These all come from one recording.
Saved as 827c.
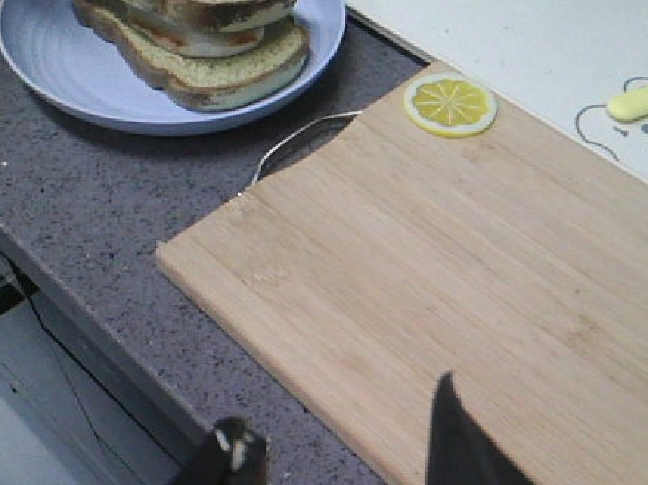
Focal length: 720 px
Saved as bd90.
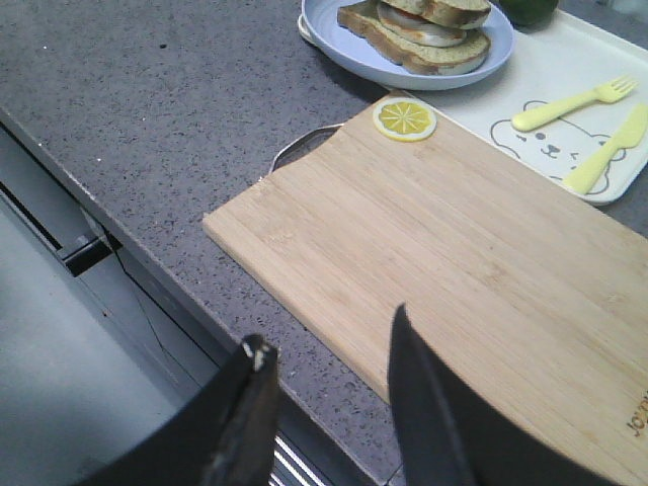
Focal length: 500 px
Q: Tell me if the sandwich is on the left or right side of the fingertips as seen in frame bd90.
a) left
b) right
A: b
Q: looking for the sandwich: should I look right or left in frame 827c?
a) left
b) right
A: a
